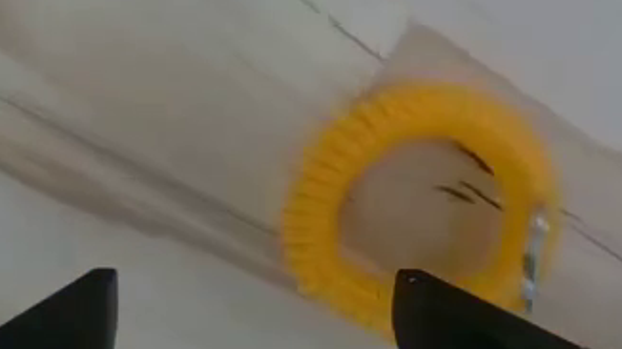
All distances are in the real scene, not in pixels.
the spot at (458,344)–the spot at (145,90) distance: 6.9 cm.
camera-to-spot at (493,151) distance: 12.8 cm.
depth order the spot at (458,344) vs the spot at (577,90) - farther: The spot at (577,90).
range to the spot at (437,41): 12.5 cm.
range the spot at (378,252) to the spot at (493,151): 3.0 cm.
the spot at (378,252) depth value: 13.2 cm.
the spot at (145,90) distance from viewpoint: 11.5 cm.
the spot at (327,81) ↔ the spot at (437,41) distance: 2.2 cm.
